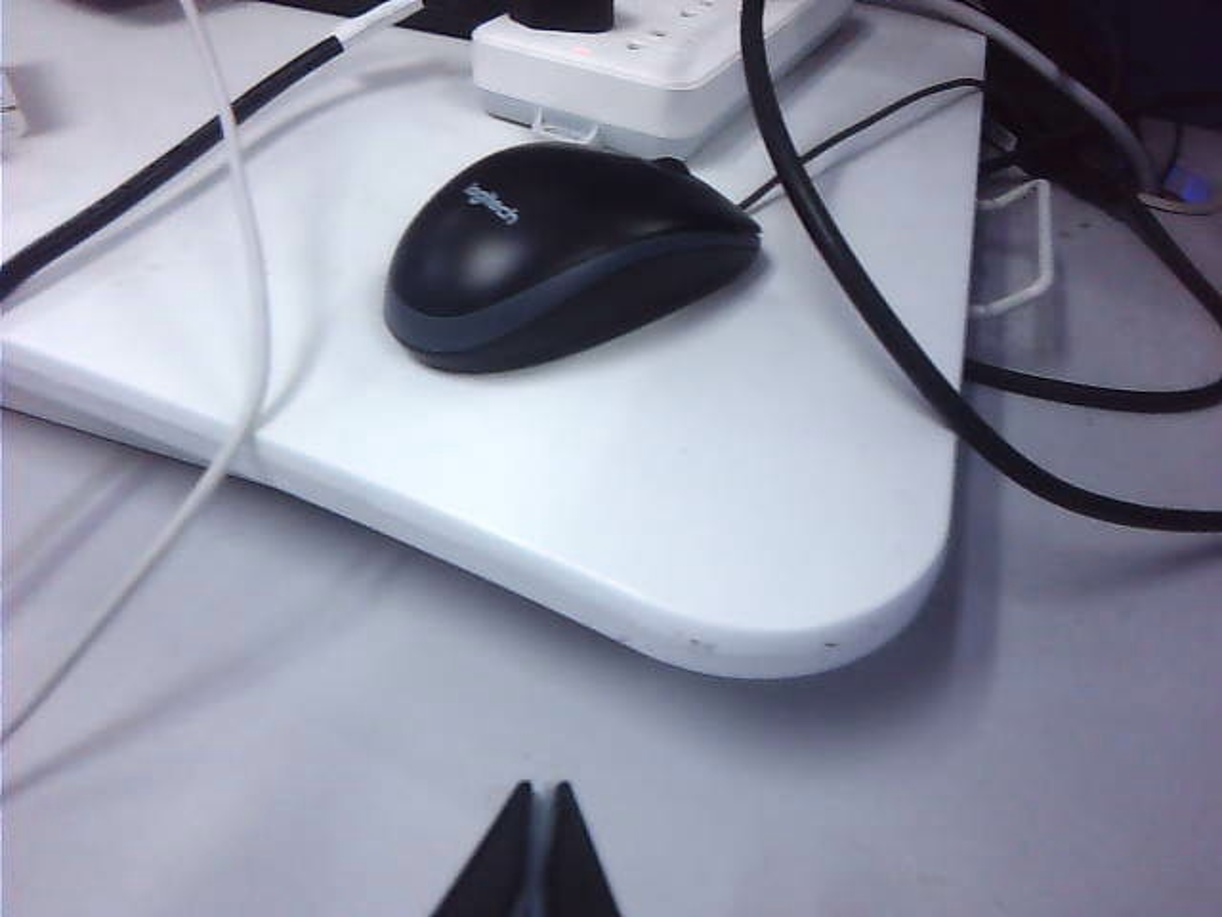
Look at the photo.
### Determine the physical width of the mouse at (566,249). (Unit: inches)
Best guess: 2.2 inches.

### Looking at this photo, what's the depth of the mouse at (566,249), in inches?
8.1 inches, roughly.

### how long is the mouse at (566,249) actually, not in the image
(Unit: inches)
Somewhere around 3.7 inches.

